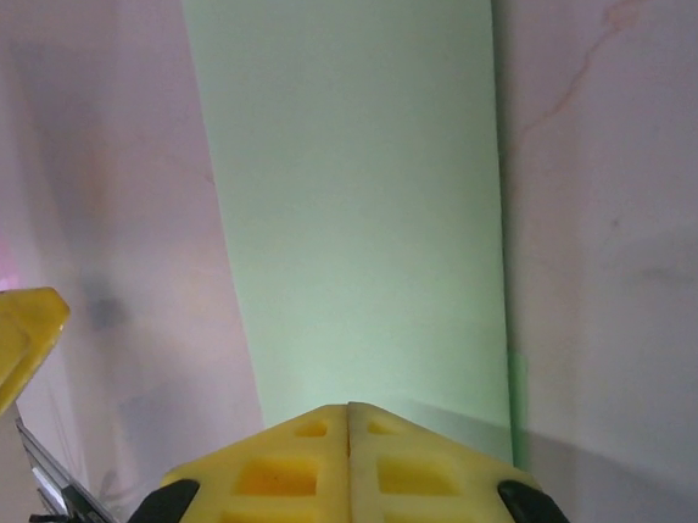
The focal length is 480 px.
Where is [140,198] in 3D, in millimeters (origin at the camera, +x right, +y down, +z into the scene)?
(-84, -26, 192)

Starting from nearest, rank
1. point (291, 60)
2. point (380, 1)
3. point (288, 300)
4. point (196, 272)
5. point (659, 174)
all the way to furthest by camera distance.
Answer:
1. point (659, 174)
2. point (380, 1)
3. point (291, 60)
4. point (288, 300)
5. point (196, 272)

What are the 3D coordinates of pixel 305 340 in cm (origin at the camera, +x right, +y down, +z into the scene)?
(-1.3, 2.4, 14.3)

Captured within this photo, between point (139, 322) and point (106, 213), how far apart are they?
5.4 cm

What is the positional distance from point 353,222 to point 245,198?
43 millimetres

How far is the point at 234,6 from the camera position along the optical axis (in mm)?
123

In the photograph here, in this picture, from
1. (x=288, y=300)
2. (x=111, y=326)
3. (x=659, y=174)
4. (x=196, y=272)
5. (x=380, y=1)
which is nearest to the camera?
(x=659, y=174)

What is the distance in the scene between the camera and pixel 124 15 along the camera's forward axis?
162 millimetres

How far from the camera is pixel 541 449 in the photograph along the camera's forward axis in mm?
99

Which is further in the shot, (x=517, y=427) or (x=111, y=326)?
(x=111, y=326)

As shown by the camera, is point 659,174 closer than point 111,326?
Yes

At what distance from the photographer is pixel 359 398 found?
133 millimetres

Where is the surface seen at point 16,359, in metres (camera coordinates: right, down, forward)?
(-0.122, 0.036, 0.173)

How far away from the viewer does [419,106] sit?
0.314 ft

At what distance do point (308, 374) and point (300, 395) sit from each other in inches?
0.42

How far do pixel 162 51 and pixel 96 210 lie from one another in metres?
0.107

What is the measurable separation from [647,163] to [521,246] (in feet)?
0.081

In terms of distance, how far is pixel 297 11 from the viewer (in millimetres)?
110

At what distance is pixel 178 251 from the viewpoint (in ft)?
0.598

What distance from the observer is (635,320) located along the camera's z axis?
8.0 cm

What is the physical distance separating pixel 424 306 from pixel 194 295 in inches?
4.20

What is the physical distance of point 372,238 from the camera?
0.374ft
